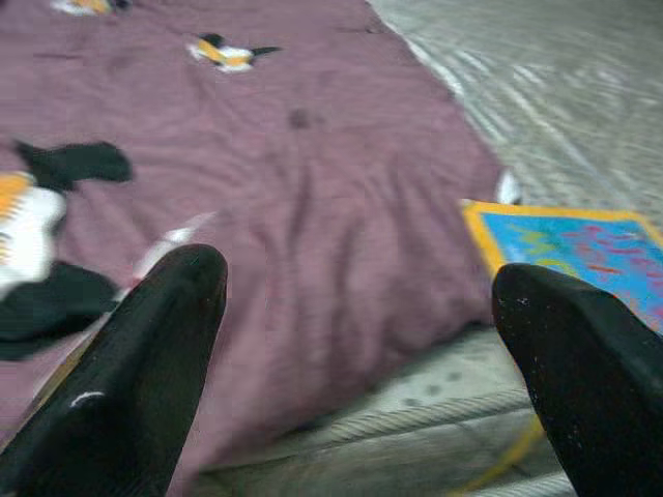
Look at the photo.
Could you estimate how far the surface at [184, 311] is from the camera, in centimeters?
7.4 cm
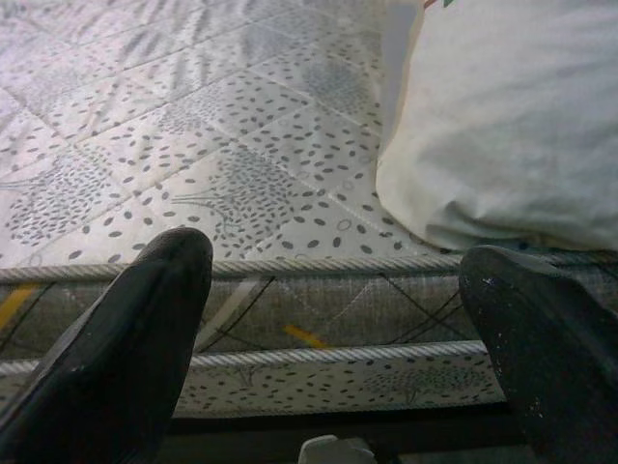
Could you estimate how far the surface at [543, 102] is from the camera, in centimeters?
21.4 cm
